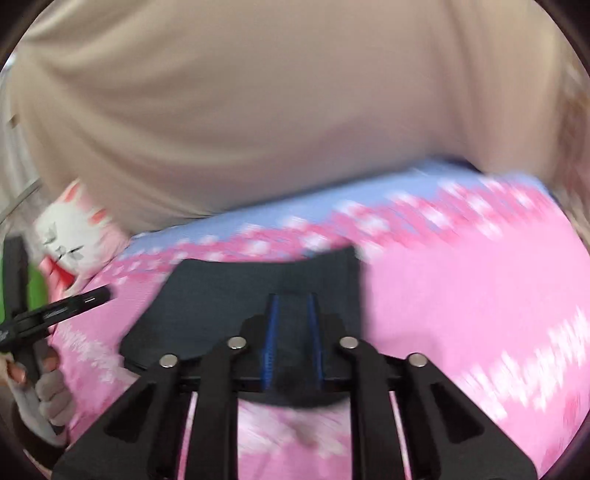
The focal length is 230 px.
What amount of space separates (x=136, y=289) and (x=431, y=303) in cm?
47.8

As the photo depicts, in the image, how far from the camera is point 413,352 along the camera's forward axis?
0.16 m

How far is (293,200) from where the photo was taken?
40.6 cm

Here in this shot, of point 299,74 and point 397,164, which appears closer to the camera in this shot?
point 299,74

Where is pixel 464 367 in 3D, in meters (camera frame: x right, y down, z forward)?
(0.141, 0.103, 0.125)

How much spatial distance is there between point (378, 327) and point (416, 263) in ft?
0.29

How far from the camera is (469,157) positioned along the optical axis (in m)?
0.30

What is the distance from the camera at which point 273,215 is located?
392mm

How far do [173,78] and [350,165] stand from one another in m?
0.32

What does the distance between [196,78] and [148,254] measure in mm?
397

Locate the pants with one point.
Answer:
(236,295)

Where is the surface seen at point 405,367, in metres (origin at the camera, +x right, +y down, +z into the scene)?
(0.040, 0.044, 0.064)

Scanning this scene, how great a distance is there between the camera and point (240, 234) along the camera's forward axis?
0.38m

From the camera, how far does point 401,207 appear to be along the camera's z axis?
295 mm

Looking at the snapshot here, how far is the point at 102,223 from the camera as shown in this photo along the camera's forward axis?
1.833 feet

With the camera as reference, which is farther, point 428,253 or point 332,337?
point 428,253

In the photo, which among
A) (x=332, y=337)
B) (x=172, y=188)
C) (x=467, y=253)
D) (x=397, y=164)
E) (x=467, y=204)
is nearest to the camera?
(x=332, y=337)

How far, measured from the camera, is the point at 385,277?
0.743 ft
